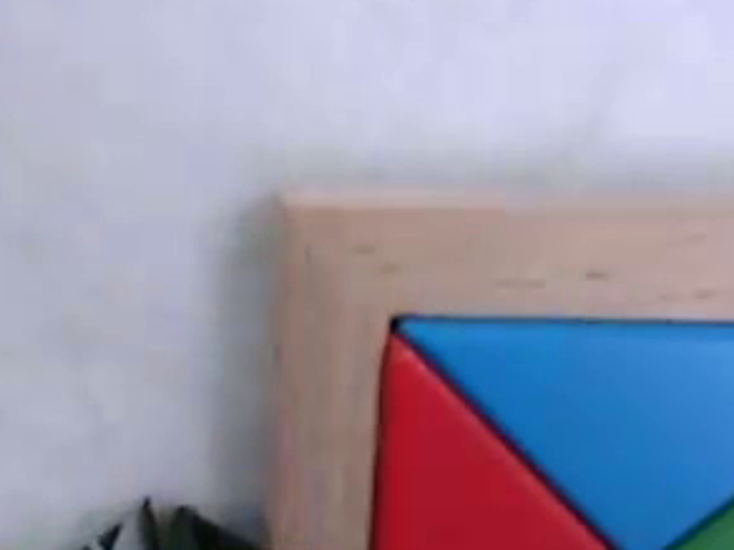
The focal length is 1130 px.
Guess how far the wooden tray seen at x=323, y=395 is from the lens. I'd estimate 10.2 cm.
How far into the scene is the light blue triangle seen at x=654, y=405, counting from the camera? About 10.4 cm from the camera.
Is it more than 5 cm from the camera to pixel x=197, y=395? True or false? true
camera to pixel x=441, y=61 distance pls Looks like 10.1 cm.
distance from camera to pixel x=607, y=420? Maybe 10.3 cm.
